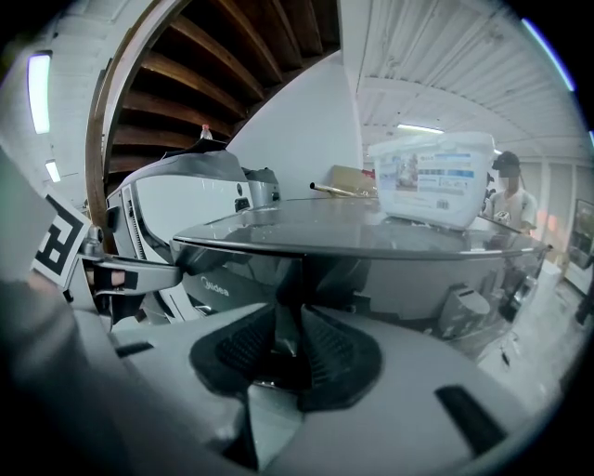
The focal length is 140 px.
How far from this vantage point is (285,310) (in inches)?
4.11

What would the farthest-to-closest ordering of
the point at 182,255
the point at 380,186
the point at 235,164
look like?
the point at 235,164, the point at 380,186, the point at 182,255

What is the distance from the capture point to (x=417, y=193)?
126 mm

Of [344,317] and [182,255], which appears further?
[182,255]

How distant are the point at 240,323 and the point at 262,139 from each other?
65.43 inches

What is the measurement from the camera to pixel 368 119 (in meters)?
2.457

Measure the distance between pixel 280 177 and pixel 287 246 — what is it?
1481mm

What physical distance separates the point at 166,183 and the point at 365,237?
19.42 inches

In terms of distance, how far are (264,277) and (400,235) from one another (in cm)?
12.1

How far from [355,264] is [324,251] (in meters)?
0.023

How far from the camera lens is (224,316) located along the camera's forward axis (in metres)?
0.071

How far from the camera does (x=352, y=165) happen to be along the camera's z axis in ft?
4.360

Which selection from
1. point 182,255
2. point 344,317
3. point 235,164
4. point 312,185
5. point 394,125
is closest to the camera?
point 344,317

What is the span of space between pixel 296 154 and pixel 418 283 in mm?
1536

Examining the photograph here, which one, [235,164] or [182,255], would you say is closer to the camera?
[182,255]

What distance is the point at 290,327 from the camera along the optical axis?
0.346 feet

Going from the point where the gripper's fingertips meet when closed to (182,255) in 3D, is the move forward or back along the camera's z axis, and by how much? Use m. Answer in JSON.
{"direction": "forward", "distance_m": 0.030}

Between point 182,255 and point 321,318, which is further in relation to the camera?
point 182,255

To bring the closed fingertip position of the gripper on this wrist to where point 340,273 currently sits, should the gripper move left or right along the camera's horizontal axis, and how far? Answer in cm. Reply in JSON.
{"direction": "right", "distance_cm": 4.2}

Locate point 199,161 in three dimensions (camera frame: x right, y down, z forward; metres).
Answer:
(-0.294, -0.244, 0.366)

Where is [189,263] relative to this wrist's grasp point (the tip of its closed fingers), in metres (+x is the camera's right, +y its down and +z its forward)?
(-0.105, -0.025, 0.027)

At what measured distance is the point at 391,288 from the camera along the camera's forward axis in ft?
0.279

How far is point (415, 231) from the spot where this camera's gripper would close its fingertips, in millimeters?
142

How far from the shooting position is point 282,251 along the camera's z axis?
4.01 inches

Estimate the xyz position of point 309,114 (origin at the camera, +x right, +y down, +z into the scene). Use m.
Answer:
(0.185, -1.258, 1.153)

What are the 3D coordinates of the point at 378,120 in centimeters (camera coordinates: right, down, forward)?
(205.6, -278.7, 241.8)

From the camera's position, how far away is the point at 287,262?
0.099 meters
